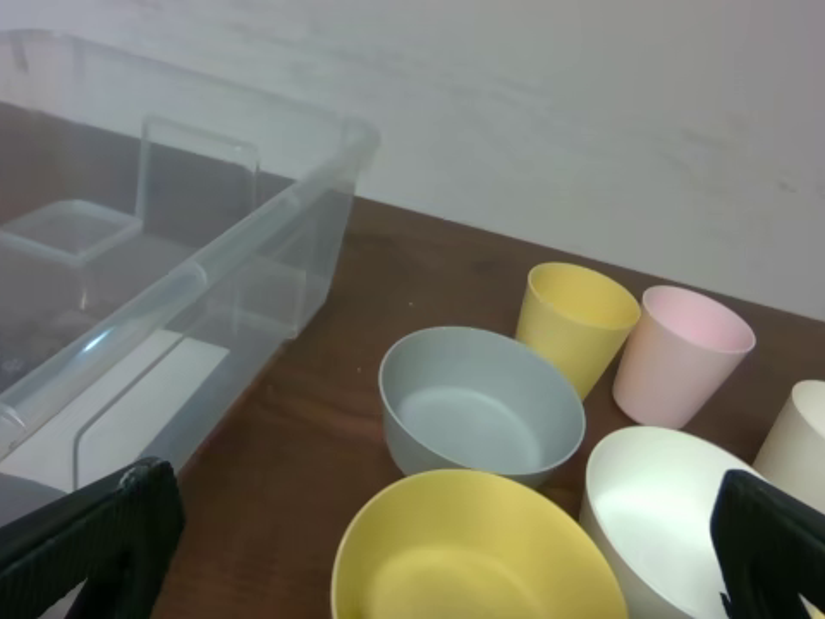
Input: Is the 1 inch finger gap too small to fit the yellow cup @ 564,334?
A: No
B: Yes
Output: B
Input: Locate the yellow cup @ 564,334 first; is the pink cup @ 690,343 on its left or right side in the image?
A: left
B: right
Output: B
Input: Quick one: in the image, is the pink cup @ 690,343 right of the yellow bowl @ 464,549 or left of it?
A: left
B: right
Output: B
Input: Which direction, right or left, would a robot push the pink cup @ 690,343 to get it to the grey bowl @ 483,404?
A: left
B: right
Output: A
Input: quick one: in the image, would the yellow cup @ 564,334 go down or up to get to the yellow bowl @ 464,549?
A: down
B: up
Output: A
